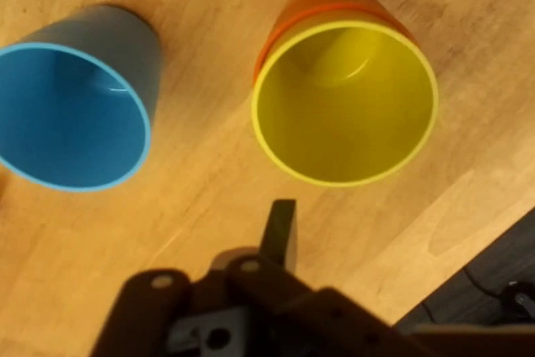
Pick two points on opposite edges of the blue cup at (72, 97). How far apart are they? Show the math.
Real size ≈ 7.7 cm
Edges: (39, 29), (115, 185)
Apparent size = sqrt((115 - 39)^2 + (185 - 29)^2) = 174 px
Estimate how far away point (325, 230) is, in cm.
38.6
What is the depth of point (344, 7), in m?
0.201
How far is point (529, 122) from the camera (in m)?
0.339
